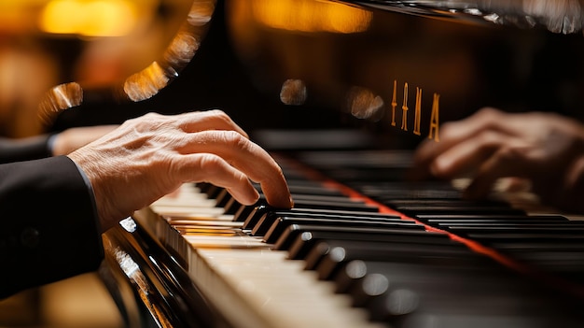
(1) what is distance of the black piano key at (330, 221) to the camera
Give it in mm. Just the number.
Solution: 646
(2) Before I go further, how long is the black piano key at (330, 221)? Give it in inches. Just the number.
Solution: 3
